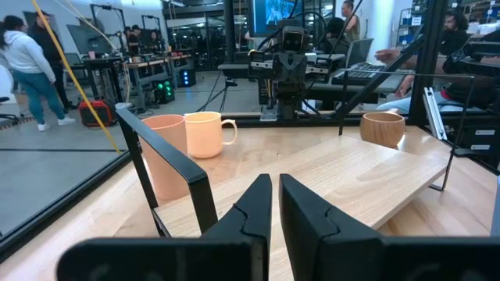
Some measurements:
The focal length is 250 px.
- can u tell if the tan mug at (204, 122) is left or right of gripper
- Looks like left.
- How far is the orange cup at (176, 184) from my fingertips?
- Distance is 343 millimetres.
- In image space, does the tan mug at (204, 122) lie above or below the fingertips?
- The tan mug at (204, 122) appears above the fingertips in the picture.
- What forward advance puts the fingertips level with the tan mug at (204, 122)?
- About 418 millimetres, forward only.
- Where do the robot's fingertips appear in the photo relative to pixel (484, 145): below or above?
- The robot's fingertips appear below pixel (484, 145) in the photo.
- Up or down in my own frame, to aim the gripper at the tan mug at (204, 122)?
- The gripper should go down.
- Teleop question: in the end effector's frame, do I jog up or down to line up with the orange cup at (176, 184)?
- Go down.
